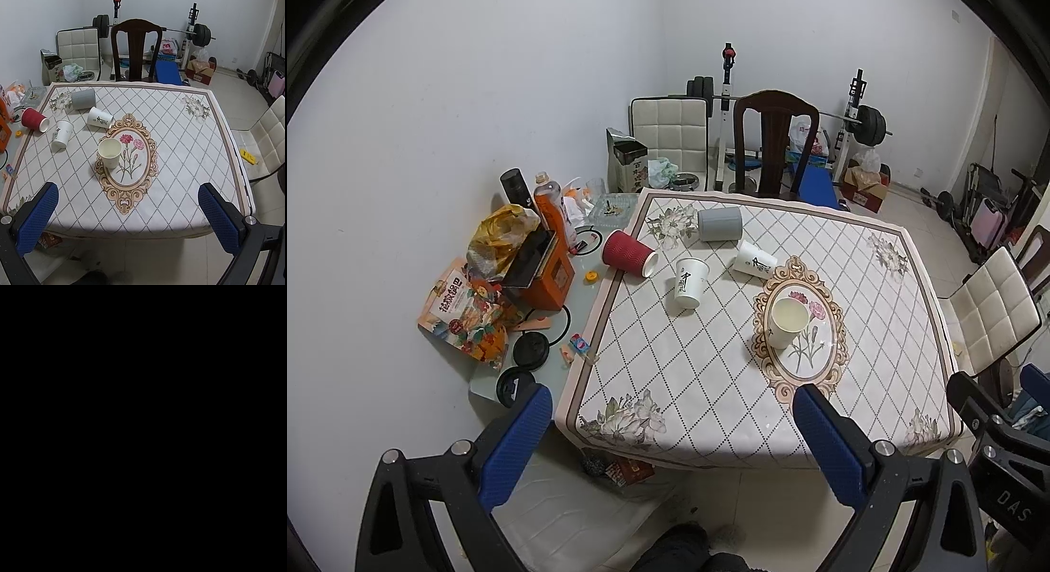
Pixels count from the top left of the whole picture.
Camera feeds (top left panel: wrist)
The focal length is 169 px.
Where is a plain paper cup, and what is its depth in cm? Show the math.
Location: (110, 153)
Edge pixels: (98, 153), (120, 153)
Size in the image = 120 − 98 = 22 px
True size ≈ 6.6 cm
Distance = focal length × true size ÷ size in the image = 169 × 6.6 ÷ 22 = 50.7 cm
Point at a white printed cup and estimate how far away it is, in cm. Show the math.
Location: (100, 118)
Edge pixels: (87, 114), (111, 124)
Size in the image = √((111 − 87)² + (124 − 114)²) = 26 px
True size ≈ 10.0 cm
Distance = focal length × true size ÷ size in the image = 169 × 10.0 ÷ 26 = 65.0 cm
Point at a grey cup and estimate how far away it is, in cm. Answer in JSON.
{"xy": [83, 99], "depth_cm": 67.2}
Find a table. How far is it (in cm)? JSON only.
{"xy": [184, 182], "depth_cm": 52.5}
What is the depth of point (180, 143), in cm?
62.5
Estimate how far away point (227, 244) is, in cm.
6.7
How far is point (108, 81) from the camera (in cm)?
206.2
